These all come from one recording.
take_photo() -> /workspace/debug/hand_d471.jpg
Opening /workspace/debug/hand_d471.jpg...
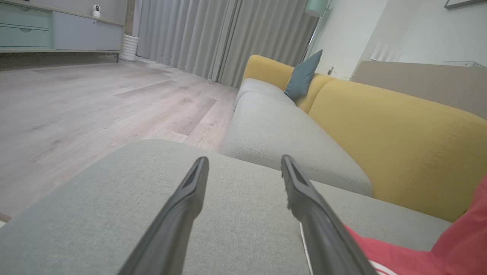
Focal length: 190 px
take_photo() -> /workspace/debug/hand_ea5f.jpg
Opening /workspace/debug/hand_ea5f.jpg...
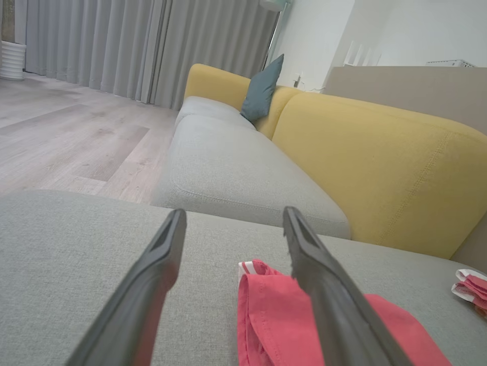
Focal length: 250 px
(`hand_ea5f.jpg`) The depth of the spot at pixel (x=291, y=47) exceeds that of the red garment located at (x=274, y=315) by 2455 mm.
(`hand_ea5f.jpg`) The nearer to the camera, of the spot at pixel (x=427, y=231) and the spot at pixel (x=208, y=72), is the spot at pixel (x=427, y=231).
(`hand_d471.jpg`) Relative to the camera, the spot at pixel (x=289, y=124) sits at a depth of 907 mm.
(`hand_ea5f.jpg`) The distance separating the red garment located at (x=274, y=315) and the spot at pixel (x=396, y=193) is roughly 602 mm.
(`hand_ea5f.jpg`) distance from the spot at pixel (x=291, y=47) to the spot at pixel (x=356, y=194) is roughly 2384 mm
